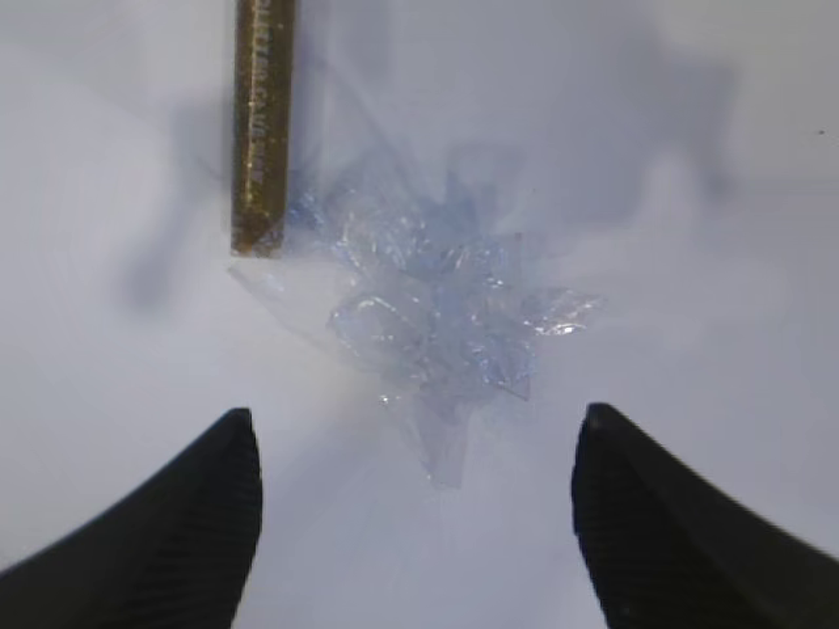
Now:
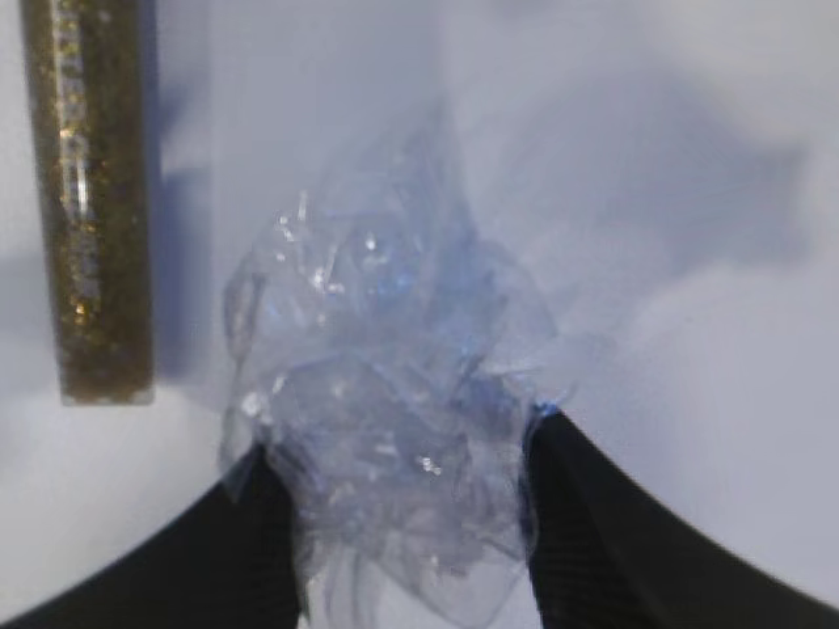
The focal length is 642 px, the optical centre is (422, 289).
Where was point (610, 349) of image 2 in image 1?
[578, 254]
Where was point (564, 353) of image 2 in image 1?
[546, 254]
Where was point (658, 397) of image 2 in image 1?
[615, 294]
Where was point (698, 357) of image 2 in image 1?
[643, 265]
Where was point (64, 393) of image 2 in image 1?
[232, 246]
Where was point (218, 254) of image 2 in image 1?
[324, 169]
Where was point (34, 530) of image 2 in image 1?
[198, 350]
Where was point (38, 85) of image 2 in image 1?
[241, 58]
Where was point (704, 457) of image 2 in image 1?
[653, 346]
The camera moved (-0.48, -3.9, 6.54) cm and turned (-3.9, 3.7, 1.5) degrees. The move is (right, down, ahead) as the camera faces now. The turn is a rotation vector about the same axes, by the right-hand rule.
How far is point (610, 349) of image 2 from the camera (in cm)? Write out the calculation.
In image 1: (578, 254)
Lens distortion: small
Without the rotation = (578, 254) rotated by (3.9, -3.7, -1.5) degrees = (534, 207)
Shift in y = 207 - 349 = -142 px
Pixels from centre = 207 - 289 = -82 px
Depth = (focal length × move down - pixels from centre × move ahead) / shift = (642 × (-3.9) - (-82) × 6.54) / (-142) = (-2503.8 - (-536.28)) / (-142) = -1967.52 / (-142) = 13.9 cm
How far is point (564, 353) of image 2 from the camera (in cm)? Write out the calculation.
In image 1: (546, 254)
Lens distortion: small
Without the rotation = (546, 254) rotated by (3.9, -3.7, -1.5) degrees = (503, 208)
Shift in y = 208 - 353 = -145 px
Pixels from centre = 208 - 289 = -81 px
Depth = (focal length × move down - pixels from centre × move ahead) / shift = (642 × (-3.9) - (-81) × 6.54) / (-145) = (-2503.8 - (-529.74)) / (-145) = -1974.06 / (-145) = 13.6 cm
